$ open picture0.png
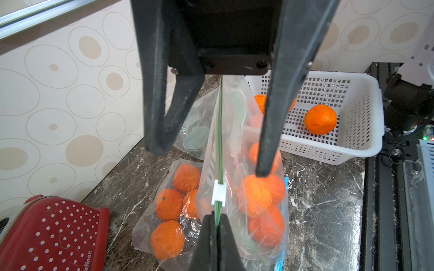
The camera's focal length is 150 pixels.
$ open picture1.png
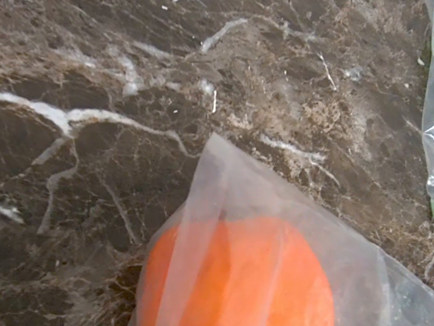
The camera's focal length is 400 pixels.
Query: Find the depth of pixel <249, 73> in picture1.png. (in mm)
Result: approximately 245 millimeters
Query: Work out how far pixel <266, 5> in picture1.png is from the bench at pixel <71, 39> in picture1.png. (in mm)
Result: approximately 128 millimeters
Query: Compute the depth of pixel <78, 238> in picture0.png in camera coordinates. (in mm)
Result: approximately 337 millimeters
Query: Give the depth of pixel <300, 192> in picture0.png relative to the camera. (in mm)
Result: approximately 363 millimeters
